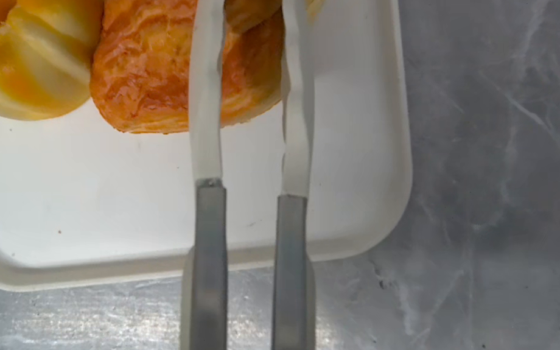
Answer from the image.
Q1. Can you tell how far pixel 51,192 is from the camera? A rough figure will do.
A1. About 0.19 m from the camera.

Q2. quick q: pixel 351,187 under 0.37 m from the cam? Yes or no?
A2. yes

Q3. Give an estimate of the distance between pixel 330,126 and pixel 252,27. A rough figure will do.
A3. About 0.07 m apart.

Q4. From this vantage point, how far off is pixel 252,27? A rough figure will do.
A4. Pixel 252,27 sits about 0.15 m away.

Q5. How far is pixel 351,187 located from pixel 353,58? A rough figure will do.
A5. Straight line: 0.06 m.

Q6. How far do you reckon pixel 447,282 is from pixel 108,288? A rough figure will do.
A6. Best guess: 0.17 m.

